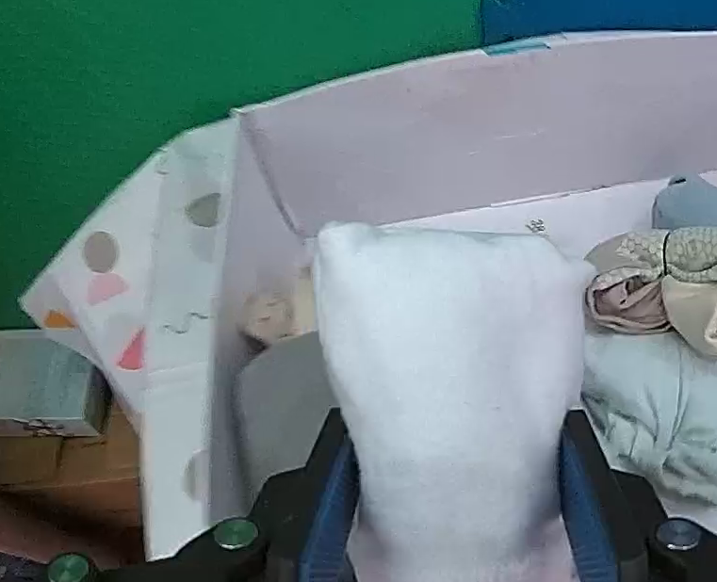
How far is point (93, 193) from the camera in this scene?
52.1 centimetres

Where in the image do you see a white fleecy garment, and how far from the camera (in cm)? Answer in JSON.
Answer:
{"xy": [447, 371], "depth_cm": 9.8}

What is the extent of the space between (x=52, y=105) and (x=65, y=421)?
344 millimetres

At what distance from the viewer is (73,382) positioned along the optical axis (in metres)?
0.611

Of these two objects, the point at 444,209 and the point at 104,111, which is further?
the point at 104,111

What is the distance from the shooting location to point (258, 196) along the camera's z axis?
0.951 ft

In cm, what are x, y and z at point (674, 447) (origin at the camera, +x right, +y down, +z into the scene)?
(13.3, 7.0, 21.6)

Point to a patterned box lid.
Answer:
(135, 297)

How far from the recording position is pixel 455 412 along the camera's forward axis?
0.099 meters

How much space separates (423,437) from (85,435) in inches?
24.59

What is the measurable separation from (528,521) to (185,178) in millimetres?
370

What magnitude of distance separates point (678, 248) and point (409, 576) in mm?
191

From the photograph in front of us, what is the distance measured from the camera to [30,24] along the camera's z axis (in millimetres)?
369

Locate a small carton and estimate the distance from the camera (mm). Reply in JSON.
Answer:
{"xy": [36, 386], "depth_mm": 610}

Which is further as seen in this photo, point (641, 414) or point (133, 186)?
point (133, 186)

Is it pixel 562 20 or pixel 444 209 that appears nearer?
pixel 444 209

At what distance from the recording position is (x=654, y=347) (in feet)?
0.756

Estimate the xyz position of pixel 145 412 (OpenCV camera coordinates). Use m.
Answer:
(-0.130, 0.073, 0.330)

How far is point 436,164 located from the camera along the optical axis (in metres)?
0.314

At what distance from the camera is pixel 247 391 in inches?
7.96
